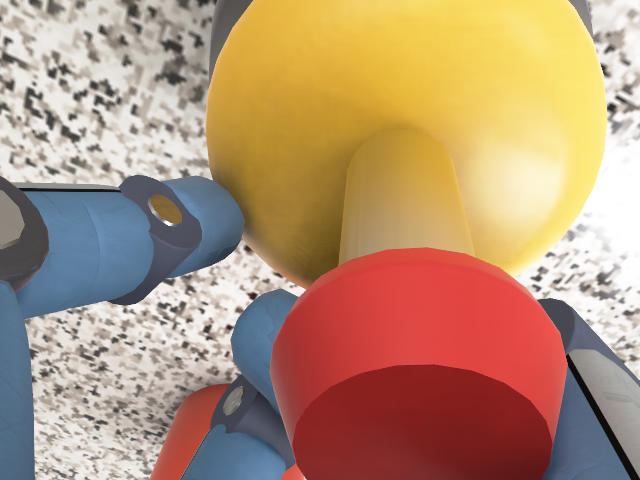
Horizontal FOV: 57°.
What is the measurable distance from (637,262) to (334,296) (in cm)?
17.0

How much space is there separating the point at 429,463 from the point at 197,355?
0.188 metres

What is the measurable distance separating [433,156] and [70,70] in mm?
126

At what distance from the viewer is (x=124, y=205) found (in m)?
0.089

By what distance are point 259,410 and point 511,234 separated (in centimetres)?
6.0

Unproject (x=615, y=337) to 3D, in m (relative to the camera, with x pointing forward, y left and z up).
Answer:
(0.213, -0.108, -0.036)

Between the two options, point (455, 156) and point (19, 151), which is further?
point (19, 151)

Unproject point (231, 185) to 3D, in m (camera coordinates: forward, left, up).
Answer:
(0.116, 0.018, 0.011)

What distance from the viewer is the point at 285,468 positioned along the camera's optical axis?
12.1 centimetres

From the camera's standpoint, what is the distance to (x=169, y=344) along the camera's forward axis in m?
0.234

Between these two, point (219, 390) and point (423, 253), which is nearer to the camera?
point (423, 253)

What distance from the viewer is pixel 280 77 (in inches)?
3.93

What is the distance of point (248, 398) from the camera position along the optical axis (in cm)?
11.9

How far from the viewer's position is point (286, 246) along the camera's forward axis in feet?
0.390

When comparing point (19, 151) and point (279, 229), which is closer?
point (279, 229)

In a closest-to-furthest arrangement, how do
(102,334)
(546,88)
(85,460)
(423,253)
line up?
(423,253) < (546,88) < (102,334) < (85,460)

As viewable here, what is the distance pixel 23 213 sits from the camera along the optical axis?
71 millimetres

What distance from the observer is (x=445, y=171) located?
0.095m

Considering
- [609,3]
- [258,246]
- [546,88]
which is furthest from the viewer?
[609,3]

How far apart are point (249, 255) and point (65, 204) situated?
0.128 metres

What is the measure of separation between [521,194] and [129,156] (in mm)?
128

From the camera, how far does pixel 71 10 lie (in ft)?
0.536

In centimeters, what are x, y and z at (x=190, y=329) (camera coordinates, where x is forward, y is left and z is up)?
(22.9, 5.1, -3.5)
